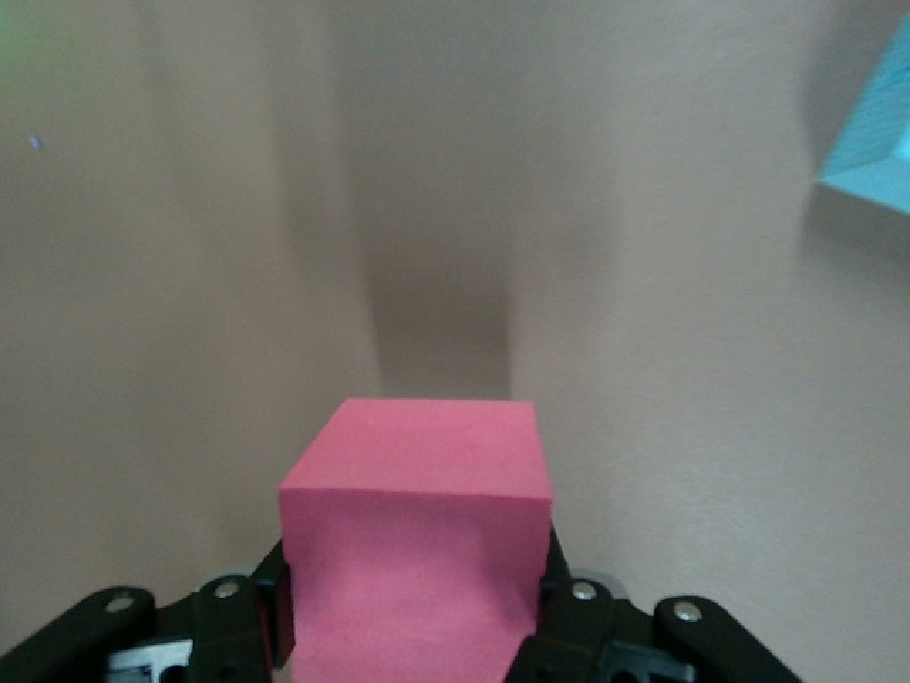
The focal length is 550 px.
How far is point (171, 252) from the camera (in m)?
0.28
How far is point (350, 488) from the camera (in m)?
0.12
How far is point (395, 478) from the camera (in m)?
0.12
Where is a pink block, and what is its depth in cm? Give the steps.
Location: (418, 501)
Edges: (283, 541), (548, 541)
Span in the image = 548 - 283 = 265 px
Actual span: about 5.9 cm
Distance from the camera = focal length * actual span / span in the image = 550 * 5.9 / 265 = 12.2 cm
